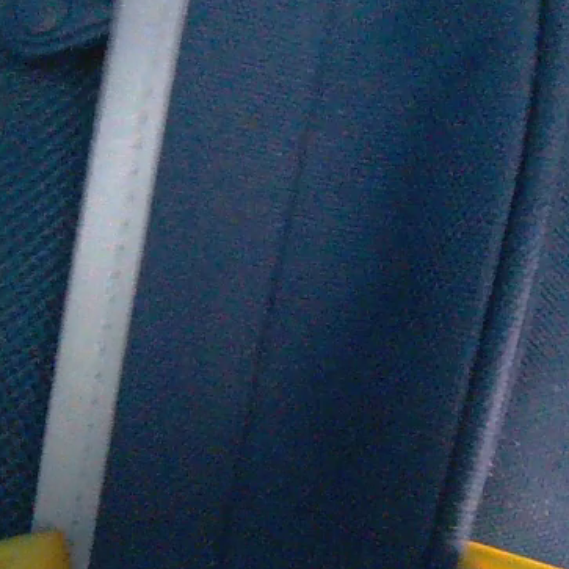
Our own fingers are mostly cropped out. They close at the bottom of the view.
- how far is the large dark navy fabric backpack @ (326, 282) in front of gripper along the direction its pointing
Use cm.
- 2.1 cm
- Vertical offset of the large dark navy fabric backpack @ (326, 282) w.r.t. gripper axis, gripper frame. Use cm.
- 3.8 cm up
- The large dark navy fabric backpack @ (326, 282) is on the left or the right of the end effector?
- right
